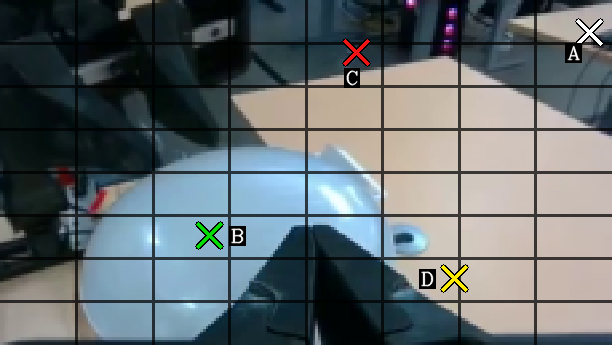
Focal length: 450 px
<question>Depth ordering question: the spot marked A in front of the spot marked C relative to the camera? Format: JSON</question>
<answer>{"value": true}</answer>
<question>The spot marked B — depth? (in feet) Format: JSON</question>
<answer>{"value_ft": 0.4}</answer>
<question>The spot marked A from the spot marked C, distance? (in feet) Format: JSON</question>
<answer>{"value_ft": 6.7}</answer>
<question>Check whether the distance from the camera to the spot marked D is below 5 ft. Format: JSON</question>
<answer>{"value": true}</answer>
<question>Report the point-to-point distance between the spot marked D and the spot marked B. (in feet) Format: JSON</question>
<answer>{"value_ft": 2.1}</answer>
